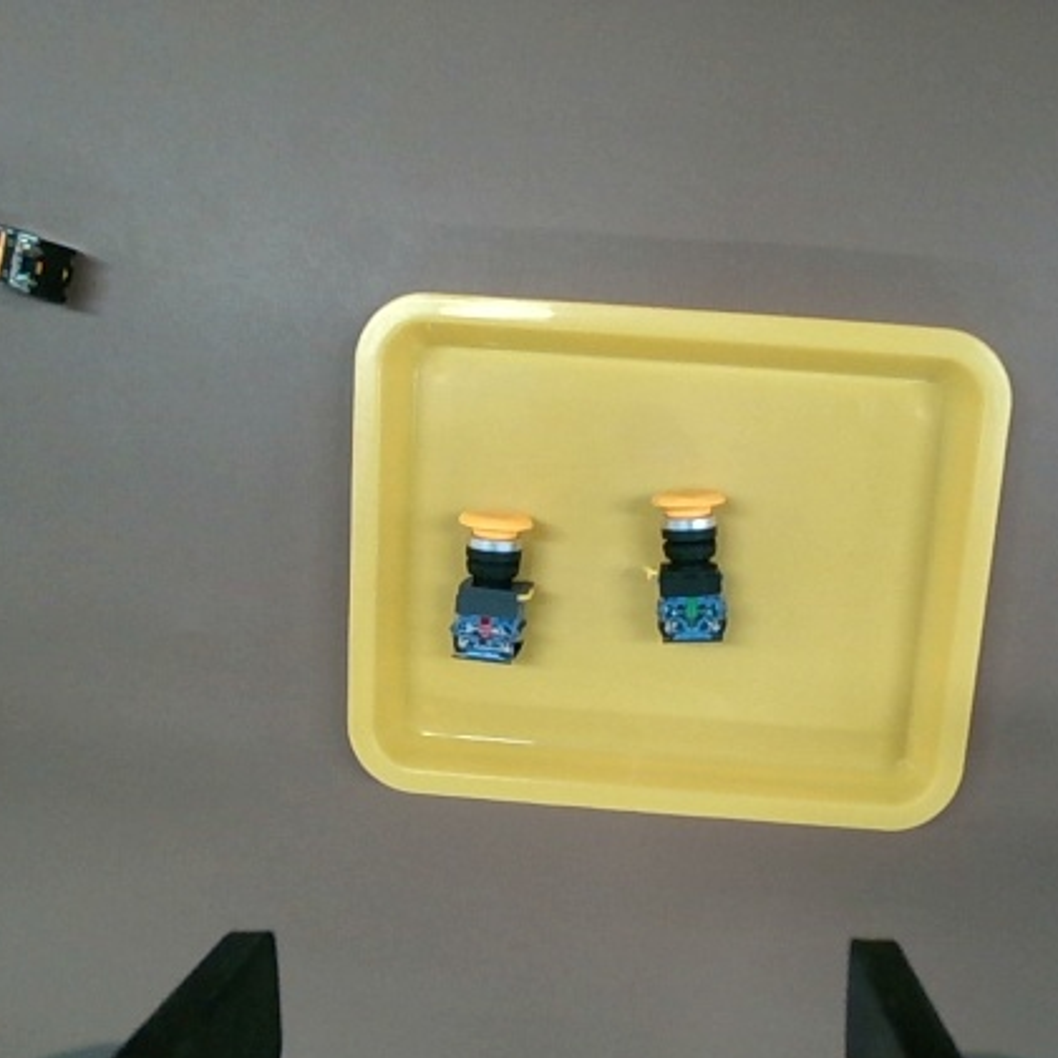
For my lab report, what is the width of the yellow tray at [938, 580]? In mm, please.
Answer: About 335 mm across.
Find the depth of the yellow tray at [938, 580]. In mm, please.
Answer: 525 mm.
